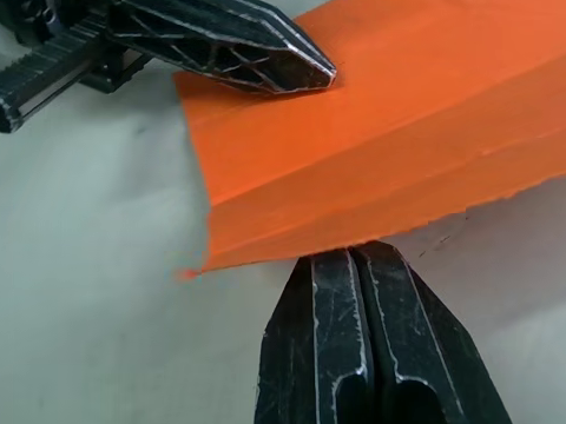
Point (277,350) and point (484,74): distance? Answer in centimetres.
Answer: 10.9 cm.
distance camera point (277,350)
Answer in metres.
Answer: 0.065 m.
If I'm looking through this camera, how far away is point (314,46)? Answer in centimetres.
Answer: 15.9 cm.
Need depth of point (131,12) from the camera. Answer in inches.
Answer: 5.8 in.
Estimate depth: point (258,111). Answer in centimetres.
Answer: 16.6 cm.
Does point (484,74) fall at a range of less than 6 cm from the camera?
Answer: No.
